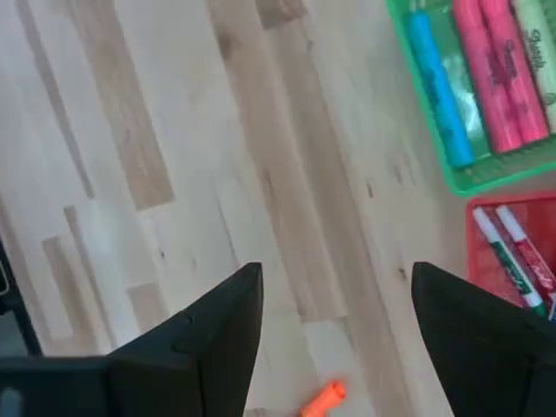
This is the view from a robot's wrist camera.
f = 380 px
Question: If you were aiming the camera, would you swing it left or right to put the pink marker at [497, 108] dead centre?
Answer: right

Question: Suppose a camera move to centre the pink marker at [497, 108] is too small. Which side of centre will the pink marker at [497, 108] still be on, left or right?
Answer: right

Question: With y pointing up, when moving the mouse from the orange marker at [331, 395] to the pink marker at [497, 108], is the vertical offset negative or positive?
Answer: positive

